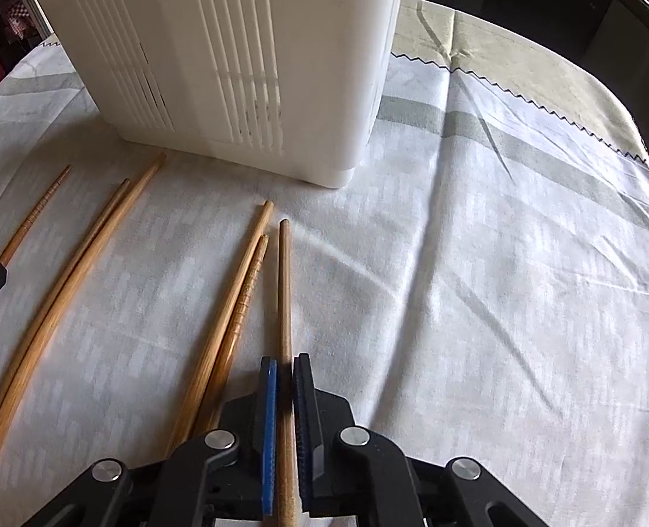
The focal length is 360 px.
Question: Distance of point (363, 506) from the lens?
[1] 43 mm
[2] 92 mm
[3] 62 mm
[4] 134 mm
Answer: 3

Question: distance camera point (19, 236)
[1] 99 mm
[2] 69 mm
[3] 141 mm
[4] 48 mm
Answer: 3

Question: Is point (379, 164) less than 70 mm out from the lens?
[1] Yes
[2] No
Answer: 2

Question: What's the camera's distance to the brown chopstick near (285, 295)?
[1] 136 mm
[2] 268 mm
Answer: 1

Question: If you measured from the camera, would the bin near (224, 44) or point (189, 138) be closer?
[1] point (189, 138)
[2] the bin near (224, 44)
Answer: 2

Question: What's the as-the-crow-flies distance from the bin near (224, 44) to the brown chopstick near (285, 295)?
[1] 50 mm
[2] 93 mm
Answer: 2

